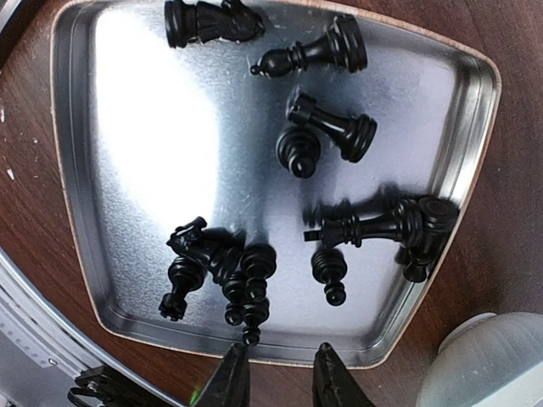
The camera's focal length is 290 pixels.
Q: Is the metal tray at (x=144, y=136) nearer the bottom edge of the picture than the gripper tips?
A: No.
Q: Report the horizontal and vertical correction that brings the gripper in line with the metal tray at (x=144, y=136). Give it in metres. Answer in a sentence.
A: Getting the TCP in line with the metal tray at (x=144, y=136) takes 0.053m to the left and 0.069m up.
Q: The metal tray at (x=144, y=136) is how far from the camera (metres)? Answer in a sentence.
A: The camera sees the metal tray at (x=144, y=136) at a depth of 0.104m.
